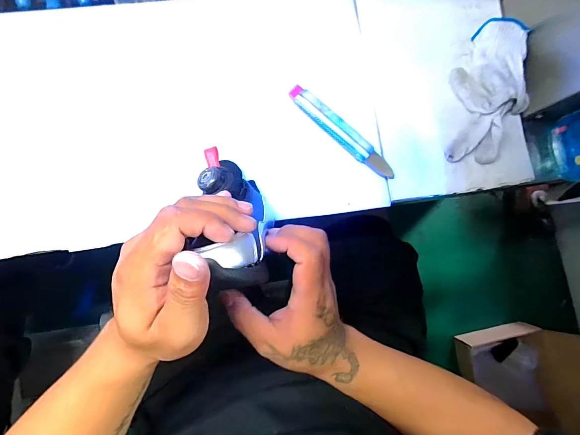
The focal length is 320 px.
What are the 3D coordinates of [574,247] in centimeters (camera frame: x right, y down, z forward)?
(92.4, 9.8, 103.0)

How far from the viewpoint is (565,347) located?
1023 mm

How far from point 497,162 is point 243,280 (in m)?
0.376

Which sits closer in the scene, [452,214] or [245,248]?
[245,248]

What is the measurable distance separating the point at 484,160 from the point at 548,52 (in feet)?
0.485

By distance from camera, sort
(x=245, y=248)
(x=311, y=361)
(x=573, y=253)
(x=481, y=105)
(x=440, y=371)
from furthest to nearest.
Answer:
(x=573, y=253) > (x=481, y=105) > (x=440, y=371) > (x=311, y=361) > (x=245, y=248)

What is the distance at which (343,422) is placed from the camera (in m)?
0.319

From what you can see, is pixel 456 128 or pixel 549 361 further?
pixel 549 361

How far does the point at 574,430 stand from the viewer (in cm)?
99.3

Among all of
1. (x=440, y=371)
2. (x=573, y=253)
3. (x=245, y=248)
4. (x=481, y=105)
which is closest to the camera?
(x=245, y=248)

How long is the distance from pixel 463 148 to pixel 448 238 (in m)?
0.812

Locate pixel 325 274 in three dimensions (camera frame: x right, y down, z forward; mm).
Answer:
(31, 51, 285)

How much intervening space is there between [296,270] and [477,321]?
1110mm

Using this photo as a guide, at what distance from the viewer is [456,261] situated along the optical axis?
1120mm

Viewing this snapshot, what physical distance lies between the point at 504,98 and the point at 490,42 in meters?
0.072

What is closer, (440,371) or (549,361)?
(440,371)

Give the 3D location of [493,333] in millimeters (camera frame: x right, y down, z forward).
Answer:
(779, 445, 1212)

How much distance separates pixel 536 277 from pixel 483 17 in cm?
111.6

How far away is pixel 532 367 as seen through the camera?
1.108 metres

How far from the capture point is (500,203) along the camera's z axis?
112.8cm

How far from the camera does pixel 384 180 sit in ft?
1.354

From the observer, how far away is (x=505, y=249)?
3.792 feet

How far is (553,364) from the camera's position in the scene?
104.3cm
